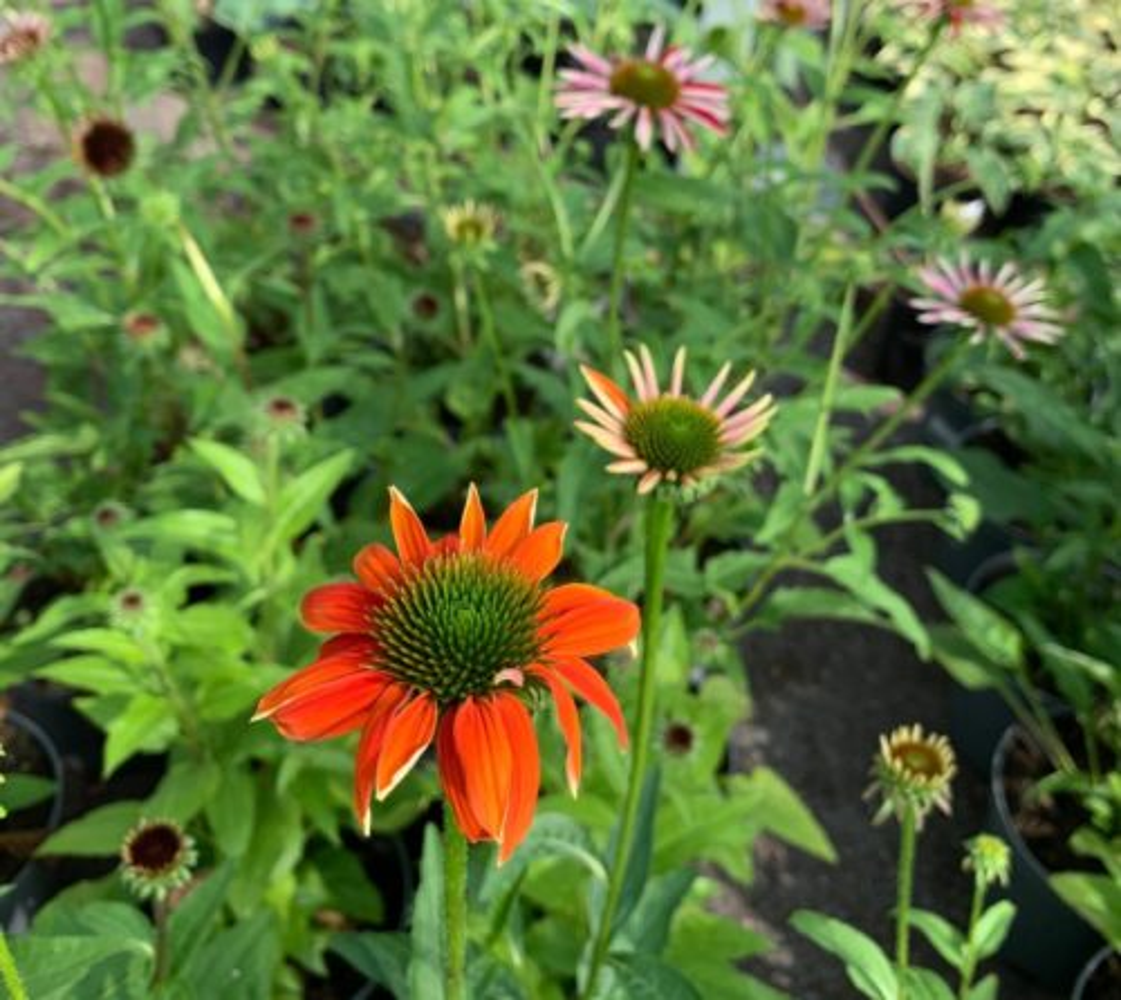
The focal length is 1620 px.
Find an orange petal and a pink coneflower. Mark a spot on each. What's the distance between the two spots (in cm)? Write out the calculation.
Orange petal: pixel (519, 774), depth ≈ 36.4 cm
Pink coneflower: pixel (671, 424), depth ≈ 43.7 cm
Difference across the image ≈ 9.1 cm
Depth difference = 43.7 − 36.4 = 7.3 cm
Distance = √(difference across the image² + depth difference²) = √(9.1² + 7.3²) = 11.7 cm
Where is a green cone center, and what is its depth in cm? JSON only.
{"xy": [458, 626], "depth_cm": 37.5}
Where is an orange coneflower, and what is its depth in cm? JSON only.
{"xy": [458, 662], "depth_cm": 37.7}
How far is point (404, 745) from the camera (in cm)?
35.9
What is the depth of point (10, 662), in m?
0.651
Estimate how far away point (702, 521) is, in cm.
82.2
